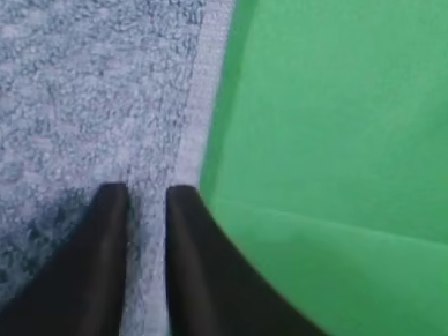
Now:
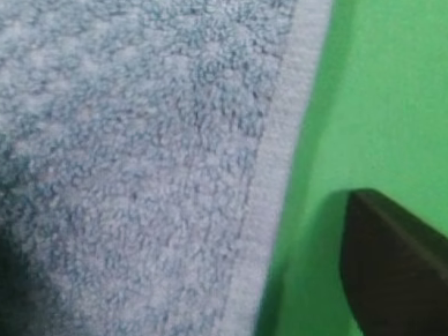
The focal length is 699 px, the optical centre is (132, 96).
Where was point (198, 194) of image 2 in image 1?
[152, 71]
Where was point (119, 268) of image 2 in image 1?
[91, 133]
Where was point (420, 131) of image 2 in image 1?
[328, 17]
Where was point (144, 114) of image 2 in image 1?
[106, 3]
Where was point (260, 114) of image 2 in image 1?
[199, 4]
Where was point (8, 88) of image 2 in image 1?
out of view
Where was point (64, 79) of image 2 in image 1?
out of view
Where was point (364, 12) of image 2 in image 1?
out of view
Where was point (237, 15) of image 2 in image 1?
out of view
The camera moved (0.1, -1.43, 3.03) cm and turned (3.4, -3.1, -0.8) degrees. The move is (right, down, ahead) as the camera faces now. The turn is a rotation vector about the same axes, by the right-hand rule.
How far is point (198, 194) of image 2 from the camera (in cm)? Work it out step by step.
Same point in image 1: (152, 71)
Lens distortion: small
With the camera's turn undone = (152, 71) rotated by (-3.4, 3.1, 0.8) degrees = (190, 113)
Parallax in y = 113 - 194 = -81 px
Pixels from centre = 113 - 96 = 17 px
Depth = (focal length × move down - pixels from centre × move ahead) / parallax = (699 × (-1.43) - 17 × 3.03) / (-81) = (-999.57 - 51.51) / (-81) = -1051.08 / (-81) = 13.0 cm
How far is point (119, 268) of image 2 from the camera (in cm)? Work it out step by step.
Same point in image 1: (91, 133)
Lens distortion: small
With the camera's turn undone = (91, 133) rotated by (-3.4, 3.1, 0.8) degrees = (128, 174)
Parallax in y = 174 - 268 = -94 px
Pixels from centre = 174 - 96 = 78 px
Depth = (focal length × move down - pixels from centre × move ahead) / parallax = (699 × (-1.43) - 78 × 3.03) / (-94) = (-999.57 - 236.34) / (-94) = -1235.91 / (-94) = 13.1 cm
